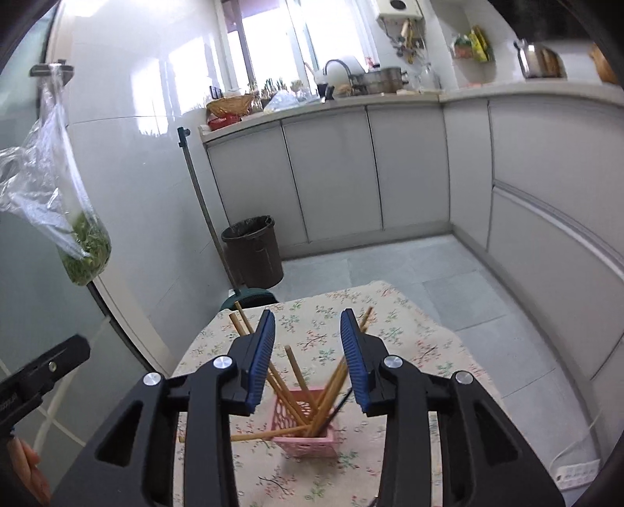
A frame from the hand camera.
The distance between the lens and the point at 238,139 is 1037 mm.
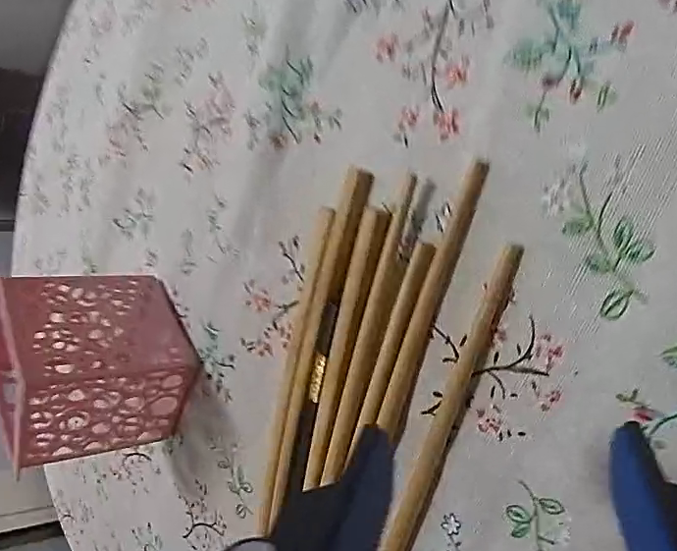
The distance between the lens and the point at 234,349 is 287 mm.
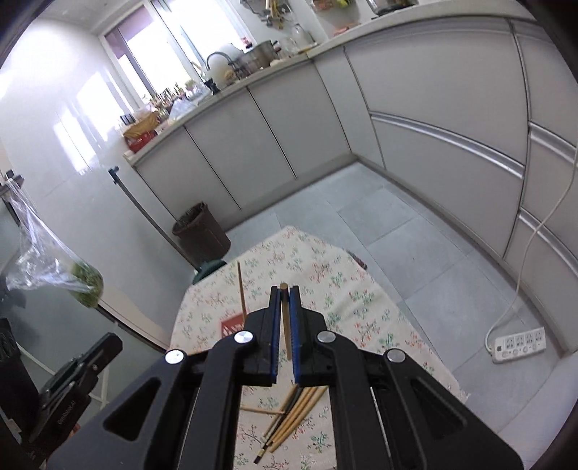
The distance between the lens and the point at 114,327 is 468 mm.
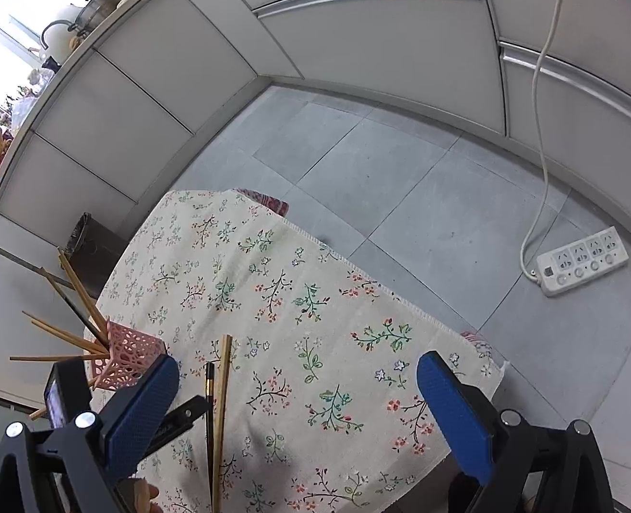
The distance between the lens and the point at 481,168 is 562 mm.
